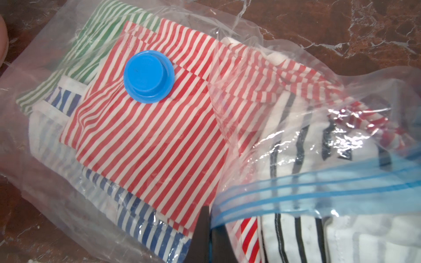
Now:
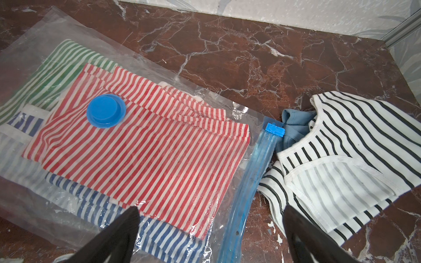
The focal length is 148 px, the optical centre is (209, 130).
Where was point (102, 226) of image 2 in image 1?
[149, 246]
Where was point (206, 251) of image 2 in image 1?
out of view
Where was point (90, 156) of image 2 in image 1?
[131, 146]
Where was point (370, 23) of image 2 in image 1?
out of view
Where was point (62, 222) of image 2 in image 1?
[102, 230]
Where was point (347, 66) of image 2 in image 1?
out of view
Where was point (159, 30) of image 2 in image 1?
out of view
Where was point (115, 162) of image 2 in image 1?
[162, 156]
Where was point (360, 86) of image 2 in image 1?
out of view
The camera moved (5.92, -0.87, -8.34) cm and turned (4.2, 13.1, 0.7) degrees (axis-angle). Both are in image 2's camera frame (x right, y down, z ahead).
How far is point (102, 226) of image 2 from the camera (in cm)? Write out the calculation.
In image 1: (149, 246)
Lens distortion: small, but non-square pixels can throw off triangulation
Depth ≈ 19.7 cm
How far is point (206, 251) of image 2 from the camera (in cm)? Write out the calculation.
In image 1: out of view, so can't triangulate
Depth ≈ 21.2 cm
